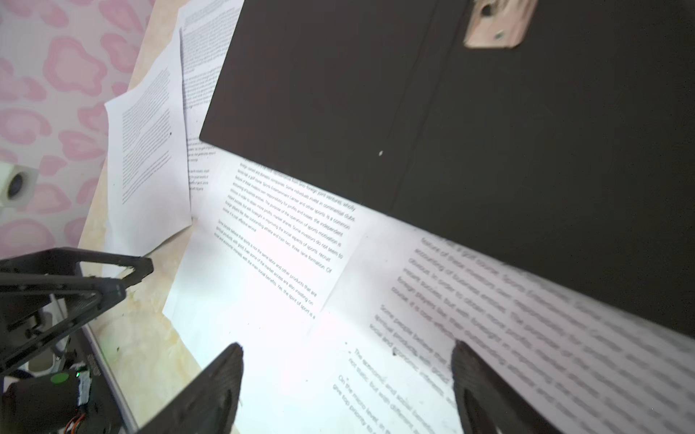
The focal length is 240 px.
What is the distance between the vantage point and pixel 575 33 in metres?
0.12

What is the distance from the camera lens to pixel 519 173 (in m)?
0.12

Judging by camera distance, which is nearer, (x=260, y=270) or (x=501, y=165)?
(x=501, y=165)

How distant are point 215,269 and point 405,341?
187 mm

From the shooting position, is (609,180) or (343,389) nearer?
(609,180)

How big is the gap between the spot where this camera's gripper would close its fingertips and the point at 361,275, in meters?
0.07

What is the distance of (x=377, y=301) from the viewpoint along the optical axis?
0.487 ft

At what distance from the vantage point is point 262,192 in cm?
21.5

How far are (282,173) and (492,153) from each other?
0.501 ft

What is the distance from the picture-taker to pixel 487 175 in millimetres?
126

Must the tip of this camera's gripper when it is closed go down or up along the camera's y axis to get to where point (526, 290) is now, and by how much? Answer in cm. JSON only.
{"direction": "up", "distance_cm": 1.9}

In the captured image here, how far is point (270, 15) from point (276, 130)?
125 millimetres

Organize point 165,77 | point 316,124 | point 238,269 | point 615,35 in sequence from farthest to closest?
point 165,77
point 238,269
point 316,124
point 615,35

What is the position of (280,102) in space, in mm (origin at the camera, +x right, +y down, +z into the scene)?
(-58, -97, 218)

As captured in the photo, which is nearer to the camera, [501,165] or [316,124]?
[501,165]

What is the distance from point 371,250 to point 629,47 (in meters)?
0.15

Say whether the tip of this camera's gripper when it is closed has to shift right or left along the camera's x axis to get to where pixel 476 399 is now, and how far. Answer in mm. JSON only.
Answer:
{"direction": "right", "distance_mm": 42}

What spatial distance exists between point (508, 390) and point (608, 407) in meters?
0.07

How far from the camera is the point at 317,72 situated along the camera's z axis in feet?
0.66

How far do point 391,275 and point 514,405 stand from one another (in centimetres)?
8.6

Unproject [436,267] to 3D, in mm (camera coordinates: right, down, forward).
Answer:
(50, 26, 134)

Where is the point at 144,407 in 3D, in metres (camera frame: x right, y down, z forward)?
(-0.214, 0.190, 0.258)

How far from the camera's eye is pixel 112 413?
0.28 metres

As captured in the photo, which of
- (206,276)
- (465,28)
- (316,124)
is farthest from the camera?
(206,276)

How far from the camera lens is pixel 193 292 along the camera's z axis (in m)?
0.24

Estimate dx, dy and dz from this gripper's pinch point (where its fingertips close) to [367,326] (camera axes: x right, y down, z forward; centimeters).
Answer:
(1.5, 1.2, 5.5)

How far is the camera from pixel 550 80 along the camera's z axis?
0.388ft
